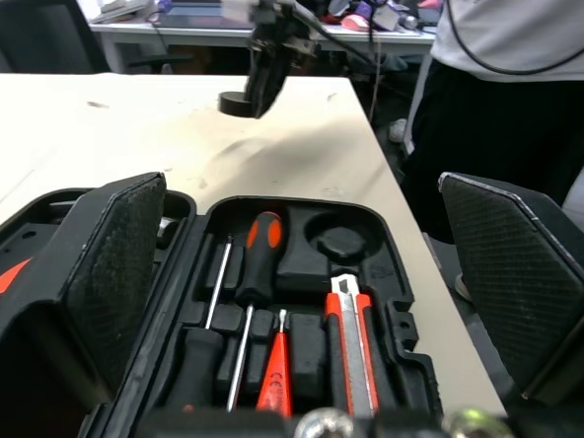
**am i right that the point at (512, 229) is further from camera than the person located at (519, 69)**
No.

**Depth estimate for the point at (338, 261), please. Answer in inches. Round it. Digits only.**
11

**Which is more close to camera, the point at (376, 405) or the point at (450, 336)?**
point at (376, 405)

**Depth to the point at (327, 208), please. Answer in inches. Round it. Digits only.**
12

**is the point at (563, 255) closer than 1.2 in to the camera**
No.

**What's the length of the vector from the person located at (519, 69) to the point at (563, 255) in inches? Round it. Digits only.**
32

